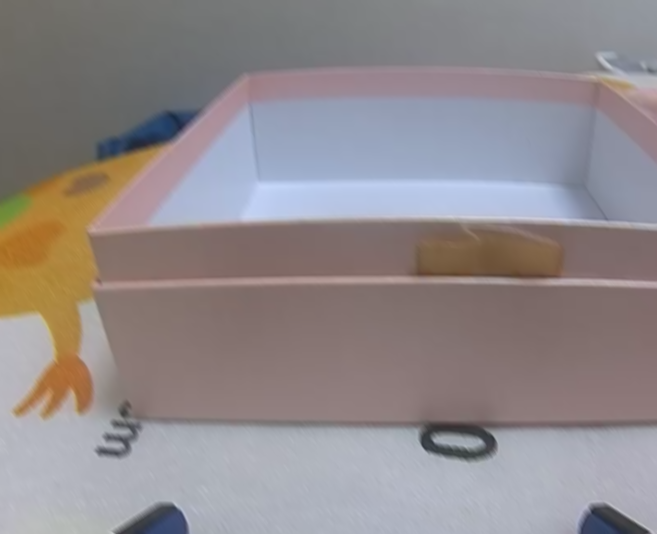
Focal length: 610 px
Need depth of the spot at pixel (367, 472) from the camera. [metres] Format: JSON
{"result_m": 0.185}
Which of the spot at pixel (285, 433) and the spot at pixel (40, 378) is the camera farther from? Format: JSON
{"result": "spot at pixel (40, 378)"}
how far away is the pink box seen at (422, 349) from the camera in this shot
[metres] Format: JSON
{"result_m": 0.182}
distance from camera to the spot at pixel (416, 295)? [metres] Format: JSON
{"result_m": 0.173}
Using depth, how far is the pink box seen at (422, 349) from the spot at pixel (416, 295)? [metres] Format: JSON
{"result_m": 0.019}
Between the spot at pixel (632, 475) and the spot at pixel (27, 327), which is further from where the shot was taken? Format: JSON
{"result": "spot at pixel (27, 327)"}
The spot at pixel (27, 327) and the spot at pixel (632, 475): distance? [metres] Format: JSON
{"result_m": 0.266}
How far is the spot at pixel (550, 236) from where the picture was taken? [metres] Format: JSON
{"result_m": 0.164}
